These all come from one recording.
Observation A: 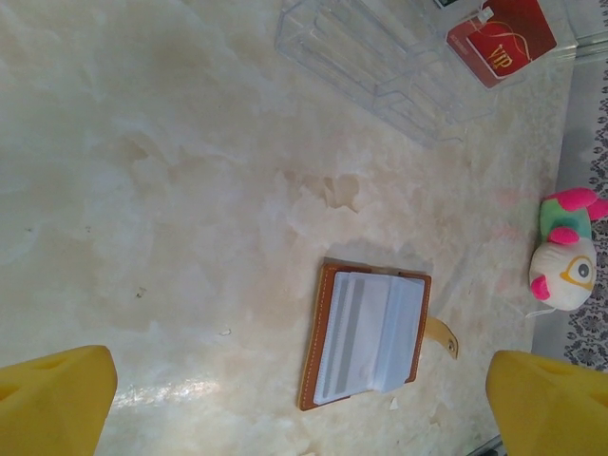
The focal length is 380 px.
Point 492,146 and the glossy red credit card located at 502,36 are 218 mm apart.
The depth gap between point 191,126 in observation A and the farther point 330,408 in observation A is 97 mm.
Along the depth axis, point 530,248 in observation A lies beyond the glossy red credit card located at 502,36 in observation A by 338 mm.
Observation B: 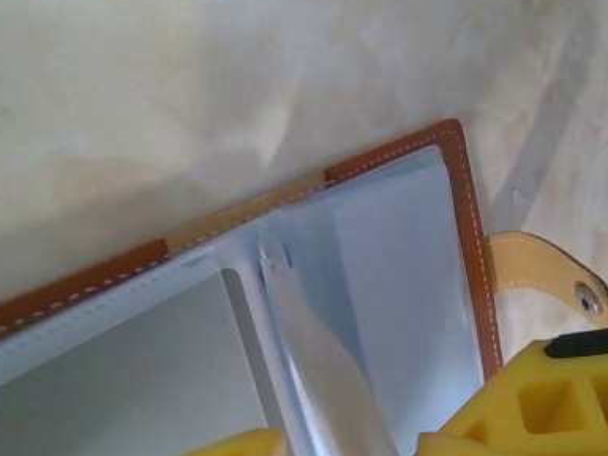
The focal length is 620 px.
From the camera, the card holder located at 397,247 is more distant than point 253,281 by 31 mm.
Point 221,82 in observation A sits 198 mm from the camera.
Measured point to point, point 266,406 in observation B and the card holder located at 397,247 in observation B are 53 mm apart.
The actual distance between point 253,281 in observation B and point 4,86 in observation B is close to 56 mm.
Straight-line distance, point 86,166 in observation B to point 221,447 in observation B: 53 mm.
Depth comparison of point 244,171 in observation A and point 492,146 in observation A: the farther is point 492,146 in observation A.
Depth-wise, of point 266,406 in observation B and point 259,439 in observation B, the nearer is point 259,439 in observation B.
